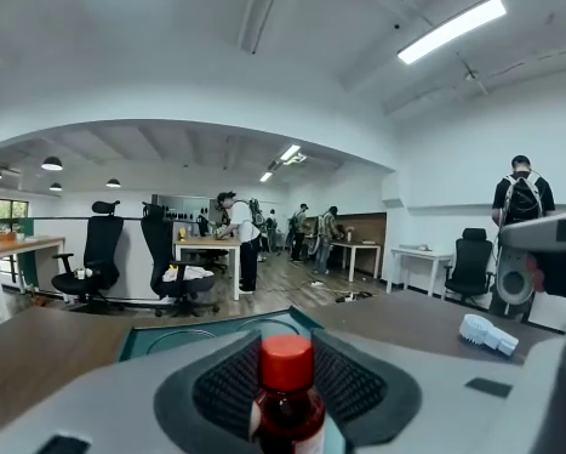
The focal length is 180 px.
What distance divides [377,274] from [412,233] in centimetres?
121.7

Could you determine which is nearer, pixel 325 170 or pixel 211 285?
pixel 211 285

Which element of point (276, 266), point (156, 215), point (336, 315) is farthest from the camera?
point (276, 266)

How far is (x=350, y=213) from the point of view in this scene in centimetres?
442.8

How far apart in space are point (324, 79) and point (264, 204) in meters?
3.847

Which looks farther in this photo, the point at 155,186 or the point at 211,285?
the point at 155,186

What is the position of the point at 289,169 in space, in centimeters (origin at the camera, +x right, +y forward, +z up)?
(19.0, 575.7, 184.8)

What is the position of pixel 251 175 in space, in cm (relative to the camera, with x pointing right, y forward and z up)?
(-97.3, 556.7, 160.4)

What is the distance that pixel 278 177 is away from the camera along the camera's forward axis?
18.886 ft

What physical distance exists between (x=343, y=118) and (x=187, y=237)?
2.859 m

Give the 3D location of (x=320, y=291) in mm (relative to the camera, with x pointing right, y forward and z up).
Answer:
(604, 2786, -1039)

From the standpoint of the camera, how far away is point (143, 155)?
4670mm

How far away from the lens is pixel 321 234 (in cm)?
388.1

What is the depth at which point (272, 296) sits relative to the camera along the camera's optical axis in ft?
8.145

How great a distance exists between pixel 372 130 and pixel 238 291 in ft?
10.601

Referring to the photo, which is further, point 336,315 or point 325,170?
point 325,170

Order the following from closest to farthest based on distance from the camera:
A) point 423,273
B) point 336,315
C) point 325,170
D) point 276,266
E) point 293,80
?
1. point 336,315
2. point 293,80
3. point 423,273
4. point 276,266
5. point 325,170

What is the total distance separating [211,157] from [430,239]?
5.701 metres

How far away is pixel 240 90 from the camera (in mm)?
2017

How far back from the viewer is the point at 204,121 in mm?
1904

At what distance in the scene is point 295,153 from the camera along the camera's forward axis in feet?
14.429

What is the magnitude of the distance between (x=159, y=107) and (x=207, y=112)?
1.924ft

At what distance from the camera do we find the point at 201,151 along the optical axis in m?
4.930
